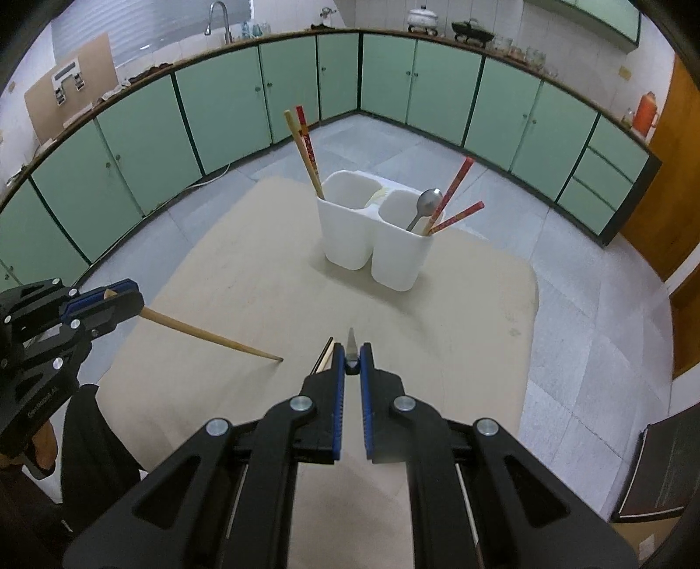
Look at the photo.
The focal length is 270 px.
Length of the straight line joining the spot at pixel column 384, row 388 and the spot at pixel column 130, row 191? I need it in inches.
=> 61.2 inches
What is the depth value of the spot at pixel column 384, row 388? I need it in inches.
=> 3.6 inches
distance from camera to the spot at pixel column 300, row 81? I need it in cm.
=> 131.7 centimetres
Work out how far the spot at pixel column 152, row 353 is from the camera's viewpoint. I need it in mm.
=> 311 millimetres
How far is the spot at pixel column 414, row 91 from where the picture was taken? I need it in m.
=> 1.459 metres
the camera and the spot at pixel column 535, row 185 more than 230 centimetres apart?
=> no
